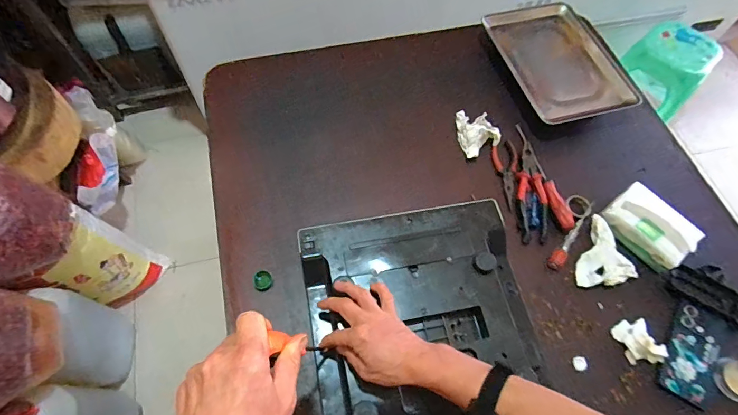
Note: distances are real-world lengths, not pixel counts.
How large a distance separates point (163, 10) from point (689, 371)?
57.58 inches

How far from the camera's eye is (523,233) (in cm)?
74.0

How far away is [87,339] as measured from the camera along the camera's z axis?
111.2 centimetres

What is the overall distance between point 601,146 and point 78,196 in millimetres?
1432

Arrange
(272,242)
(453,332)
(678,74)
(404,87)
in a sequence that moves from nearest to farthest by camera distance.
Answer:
(453,332)
(272,242)
(404,87)
(678,74)

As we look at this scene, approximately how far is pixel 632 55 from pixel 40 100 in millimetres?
2043

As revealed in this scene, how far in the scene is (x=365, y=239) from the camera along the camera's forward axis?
62.6 centimetres

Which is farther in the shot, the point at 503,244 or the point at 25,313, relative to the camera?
the point at 25,313

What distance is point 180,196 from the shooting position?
5.049 ft

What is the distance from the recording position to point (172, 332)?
133.8cm

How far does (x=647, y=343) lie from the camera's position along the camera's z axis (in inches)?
25.67

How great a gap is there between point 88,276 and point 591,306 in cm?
125.6

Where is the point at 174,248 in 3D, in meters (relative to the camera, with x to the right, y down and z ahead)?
(-0.727, 0.153, 1.498)

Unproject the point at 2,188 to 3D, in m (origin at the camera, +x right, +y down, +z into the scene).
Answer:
(-0.795, -0.041, 0.870)

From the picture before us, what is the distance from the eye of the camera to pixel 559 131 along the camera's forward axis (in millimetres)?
855

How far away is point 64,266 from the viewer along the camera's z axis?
1059 mm

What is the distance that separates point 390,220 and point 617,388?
446mm

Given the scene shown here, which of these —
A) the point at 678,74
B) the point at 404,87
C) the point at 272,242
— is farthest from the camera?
the point at 678,74

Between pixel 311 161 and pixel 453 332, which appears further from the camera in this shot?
pixel 311 161

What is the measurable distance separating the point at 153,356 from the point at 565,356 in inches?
48.86

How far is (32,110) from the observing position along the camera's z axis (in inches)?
43.83

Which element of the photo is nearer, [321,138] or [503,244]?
[503,244]

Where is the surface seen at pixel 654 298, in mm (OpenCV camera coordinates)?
(493, 156, 693)
